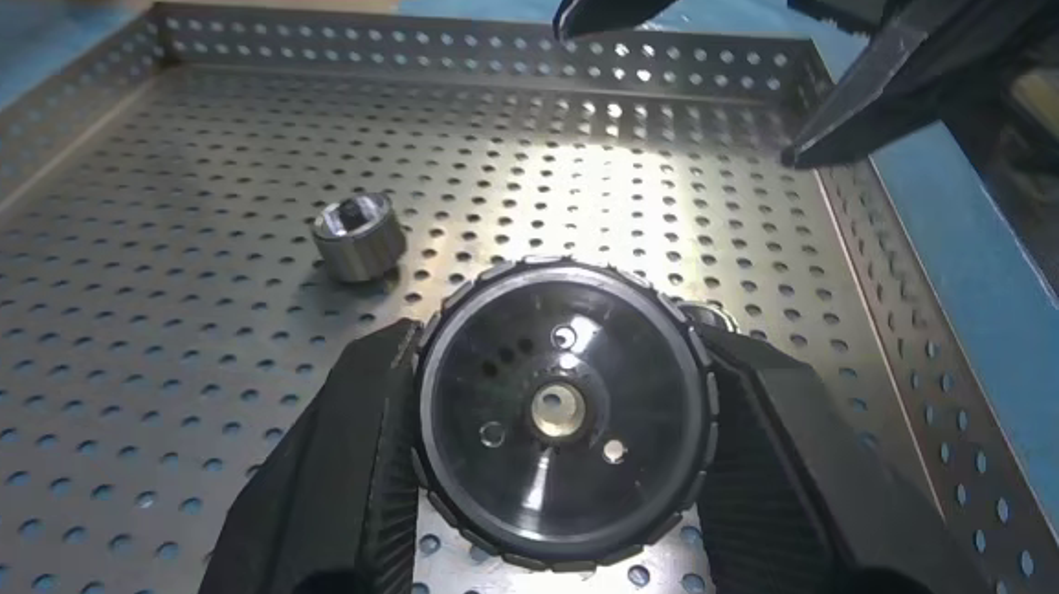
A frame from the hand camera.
Q: How broad is the ribbed silver roller seen at (358, 235), in cm?
A: 3.1
